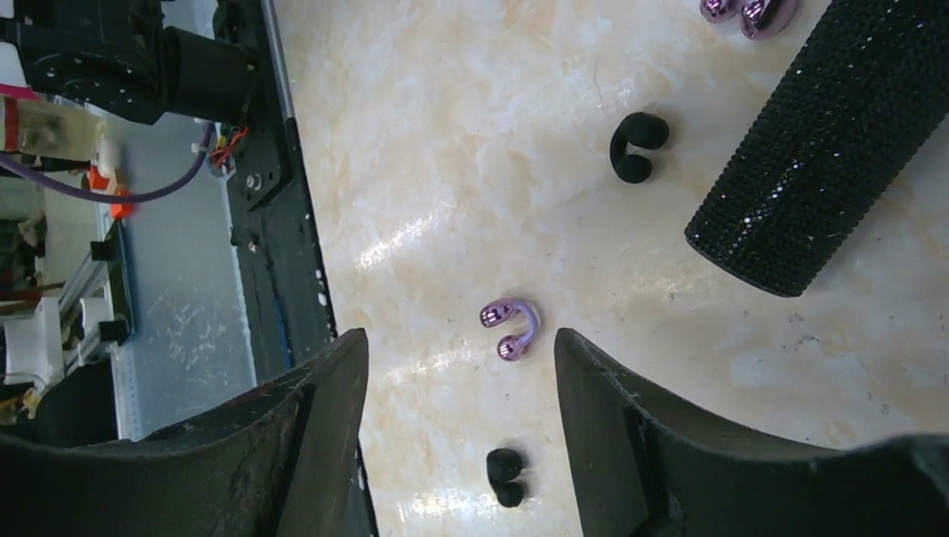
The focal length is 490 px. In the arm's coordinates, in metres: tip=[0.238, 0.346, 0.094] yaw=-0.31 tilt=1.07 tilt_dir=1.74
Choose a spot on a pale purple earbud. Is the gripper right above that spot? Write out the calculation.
Pale purple earbud: pixel (503, 308)
Going straight down, the gripper lands at: (583, 322)
Gap right in the image: about -0.036 m
Gap up in the image: about 0.005 m
Image right, in the arm's axes = (cos(yaw), sin(yaw)) = (cos(-0.31), sin(-0.31)) = (0.952, -0.305)
Image up, in the arm's axes = (-sin(yaw), cos(yaw)) = (0.305, 0.952)
Move = gap right * image right + gap up * image up = -0.036 * (0.952, -0.305) + 0.005 * (0.305, 0.952) = (-0.033, 0.016) m
Target = tip + move = (0.238, 0.346) + (-0.033, 0.016) = (0.205, 0.362) m
Distance to move = sqrt((-0.033)^2 + 0.016^2) = 0.037 m
Lined up (within 0.02 m)? 0.037 >= 0.02, so no
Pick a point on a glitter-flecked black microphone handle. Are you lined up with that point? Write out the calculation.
Glitter-flecked black microphone handle: pixel (855, 111)
Going straight down, the gripper lands at: (583, 322)
Gap right in the image: about 0.096 m
Gap up in the image: about 0.062 m
Image right, in the arm's axes = (cos(yaw), sin(yaw)) = (cos(-0.31), sin(-0.31)) = (0.952, -0.305)
Image up, in the arm's axes = (-sin(yaw), cos(yaw)) = (0.305, 0.952)
Move = gap right * image right + gap up * image up = 0.096 * (0.952, -0.305) + 0.062 * (0.305, 0.952) = (0.110, 0.030) m
Target = tip + move = (0.238, 0.346) + (0.110, 0.030) = (0.348, 0.376) m
Distance to move = sqrt(0.110^2 + 0.030^2) = 0.114 m
Lined up (within 0.02 m)? 0.114 >= 0.02, so no
